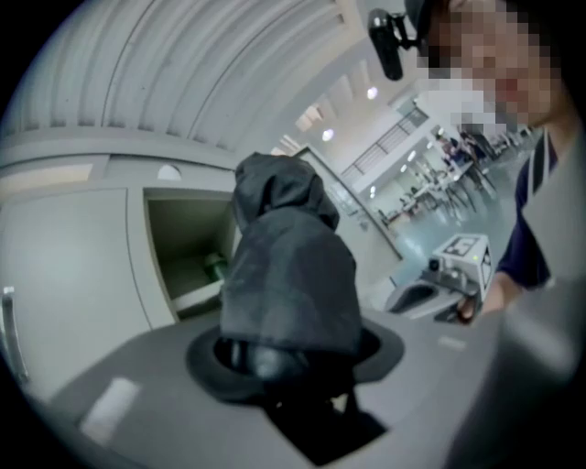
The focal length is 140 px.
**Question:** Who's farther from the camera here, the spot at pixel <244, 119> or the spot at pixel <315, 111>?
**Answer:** The spot at pixel <315, 111>.

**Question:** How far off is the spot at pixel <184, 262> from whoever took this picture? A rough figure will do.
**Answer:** 46 cm.

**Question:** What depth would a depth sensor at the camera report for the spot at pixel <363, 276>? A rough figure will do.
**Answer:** 30 cm.

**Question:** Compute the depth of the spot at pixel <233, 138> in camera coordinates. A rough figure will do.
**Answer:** 119 cm.

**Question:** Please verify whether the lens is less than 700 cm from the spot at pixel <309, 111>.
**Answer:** Yes.

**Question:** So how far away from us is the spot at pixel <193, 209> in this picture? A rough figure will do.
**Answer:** 31 cm.

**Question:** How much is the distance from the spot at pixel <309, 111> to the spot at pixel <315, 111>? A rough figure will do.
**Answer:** 19 cm.

